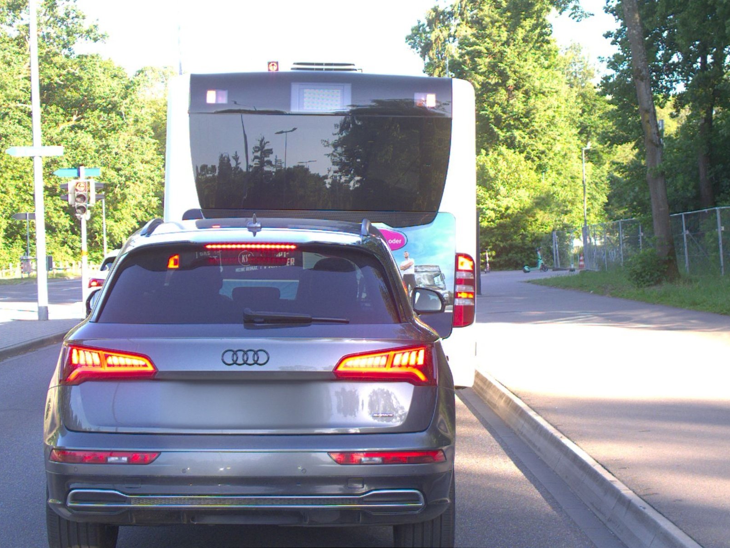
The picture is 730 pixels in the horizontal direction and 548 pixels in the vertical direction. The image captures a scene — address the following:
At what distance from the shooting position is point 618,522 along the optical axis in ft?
28.0

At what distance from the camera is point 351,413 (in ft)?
21.7

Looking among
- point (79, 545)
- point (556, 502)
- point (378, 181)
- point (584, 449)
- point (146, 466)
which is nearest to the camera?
point (146, 466)

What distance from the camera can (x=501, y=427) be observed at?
13211mm

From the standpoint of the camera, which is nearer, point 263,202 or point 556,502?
point 556,502

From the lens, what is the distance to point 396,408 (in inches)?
261

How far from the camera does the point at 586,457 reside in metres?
10.2

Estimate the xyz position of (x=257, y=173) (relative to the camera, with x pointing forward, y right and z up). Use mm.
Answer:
(12330, -851, 789)

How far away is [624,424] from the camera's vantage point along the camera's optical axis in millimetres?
11814

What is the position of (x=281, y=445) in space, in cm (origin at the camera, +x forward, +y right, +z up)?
(654, -35, -71)

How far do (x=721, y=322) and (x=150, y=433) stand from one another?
63.0 feet

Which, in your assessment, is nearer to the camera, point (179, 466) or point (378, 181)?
point (179, 466)

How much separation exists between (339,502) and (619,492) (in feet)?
9.25

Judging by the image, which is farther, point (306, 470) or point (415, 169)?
point (415, 169)

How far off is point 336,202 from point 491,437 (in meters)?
2.26

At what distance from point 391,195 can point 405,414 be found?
18.8 ft

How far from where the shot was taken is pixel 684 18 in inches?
1937

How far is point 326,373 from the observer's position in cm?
657

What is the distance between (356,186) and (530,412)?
2.39 m

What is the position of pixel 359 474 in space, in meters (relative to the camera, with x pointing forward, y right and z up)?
(6.48, -0.02, -0.82)

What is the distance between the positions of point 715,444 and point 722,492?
75.0 inches

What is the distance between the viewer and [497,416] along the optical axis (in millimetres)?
14118

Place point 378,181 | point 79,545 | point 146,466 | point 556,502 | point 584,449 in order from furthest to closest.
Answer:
point 378,181 → point 584,449 → point 556,502 → point 79,545 → point 146,466
